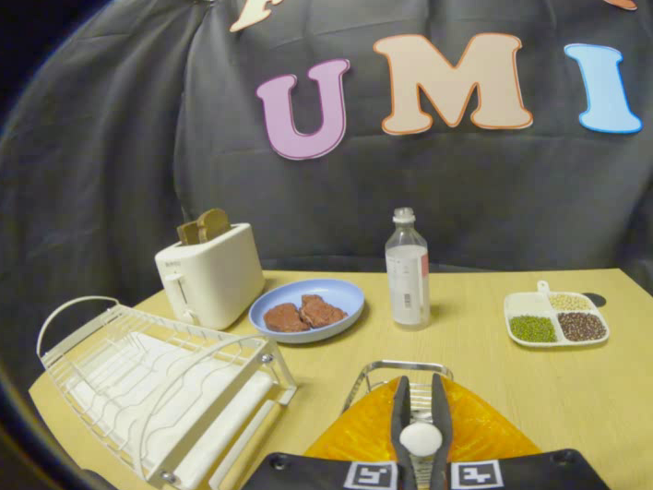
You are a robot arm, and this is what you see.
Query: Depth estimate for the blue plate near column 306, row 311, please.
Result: ~49.8 cm
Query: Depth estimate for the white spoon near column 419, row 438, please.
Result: ~7.6 cm
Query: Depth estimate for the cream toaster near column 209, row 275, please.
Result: ~48.7 cm
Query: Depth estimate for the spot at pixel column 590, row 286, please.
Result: ~38.1 cm
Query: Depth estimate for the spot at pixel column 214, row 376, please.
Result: ~35.5 cm
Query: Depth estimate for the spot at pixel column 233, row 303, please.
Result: ~53.4 cm
